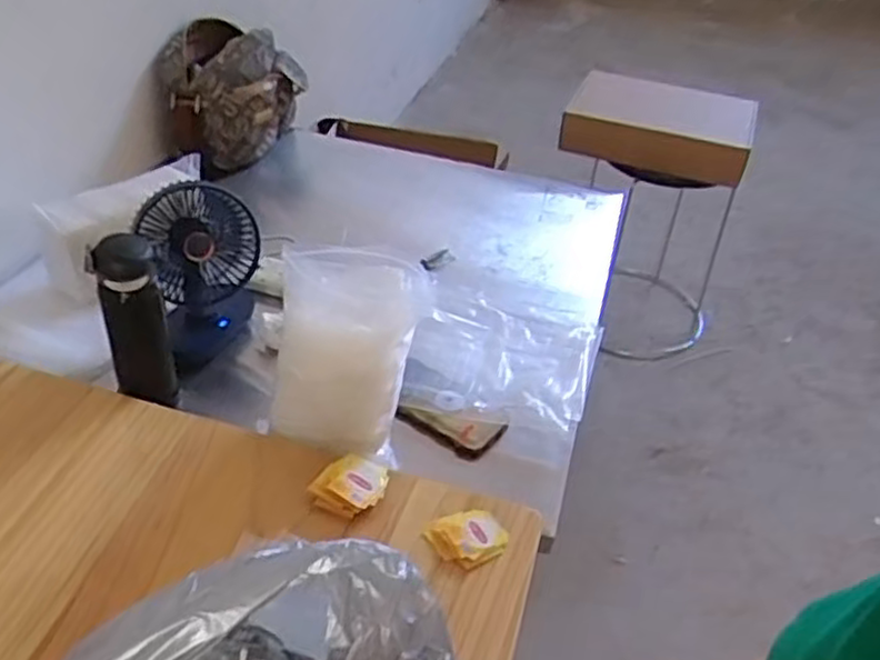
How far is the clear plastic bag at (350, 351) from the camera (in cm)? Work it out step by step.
Opposite edges: (351, 247), (351, 453)
Physical size: about 21.7 cm
Size in the image = 453 - 247 = 206 px
Focal length: about 780 px
Depth = focal length * physical size / size in the image = 780 * 21.7 / 206 = 82.2 cm
